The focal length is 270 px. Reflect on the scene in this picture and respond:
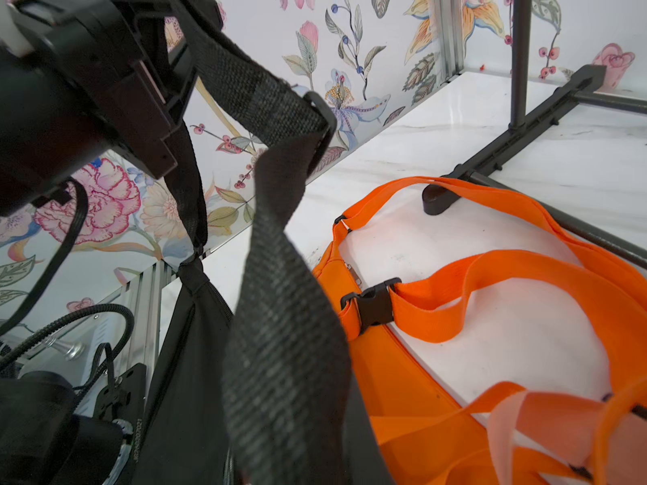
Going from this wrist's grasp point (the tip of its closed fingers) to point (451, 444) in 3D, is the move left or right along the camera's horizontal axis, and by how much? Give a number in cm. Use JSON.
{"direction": "right", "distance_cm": 8.6}

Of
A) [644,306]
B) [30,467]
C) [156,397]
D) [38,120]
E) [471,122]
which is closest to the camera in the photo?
[38,120]

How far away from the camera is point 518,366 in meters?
0.214

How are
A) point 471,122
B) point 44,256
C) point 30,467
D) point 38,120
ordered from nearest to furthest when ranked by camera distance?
point 38,120 → point 30,467 → point 471,122 → point 44,256

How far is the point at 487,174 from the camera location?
335mm

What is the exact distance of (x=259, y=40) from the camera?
1.414 ft

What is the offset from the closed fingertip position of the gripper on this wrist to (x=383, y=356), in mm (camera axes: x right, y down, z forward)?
(51, 53, 161)

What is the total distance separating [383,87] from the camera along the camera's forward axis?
1.787ft

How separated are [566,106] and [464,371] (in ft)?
1.168

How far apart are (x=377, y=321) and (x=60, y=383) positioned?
0.316 m

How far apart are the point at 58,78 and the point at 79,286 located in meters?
0.568

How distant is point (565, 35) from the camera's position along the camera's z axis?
0.378m

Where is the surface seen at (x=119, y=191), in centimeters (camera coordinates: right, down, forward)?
(-34.7, -8.2, 48.1)

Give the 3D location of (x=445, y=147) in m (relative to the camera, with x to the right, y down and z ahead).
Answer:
(0.190, -0.138, 0.406)

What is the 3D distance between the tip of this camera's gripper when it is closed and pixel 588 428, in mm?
128

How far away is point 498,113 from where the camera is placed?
0.401 m

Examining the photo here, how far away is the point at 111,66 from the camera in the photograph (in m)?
0.107

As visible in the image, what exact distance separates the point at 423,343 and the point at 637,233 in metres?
0.215

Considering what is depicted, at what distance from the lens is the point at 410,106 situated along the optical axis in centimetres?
59.0

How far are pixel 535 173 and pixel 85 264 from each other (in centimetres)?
72.7

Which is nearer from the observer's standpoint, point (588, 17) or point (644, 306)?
point (644, 306)

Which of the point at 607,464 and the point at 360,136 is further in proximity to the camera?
the point at 360,136

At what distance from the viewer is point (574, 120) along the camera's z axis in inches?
12.97

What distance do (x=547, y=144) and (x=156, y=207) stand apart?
62.5 cm

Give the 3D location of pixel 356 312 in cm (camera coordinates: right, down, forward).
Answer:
(3.2, 6.2, 26.3)

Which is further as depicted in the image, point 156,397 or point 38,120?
point 156,397

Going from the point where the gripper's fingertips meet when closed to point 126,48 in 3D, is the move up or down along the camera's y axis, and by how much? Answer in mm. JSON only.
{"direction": "up", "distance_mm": 117}
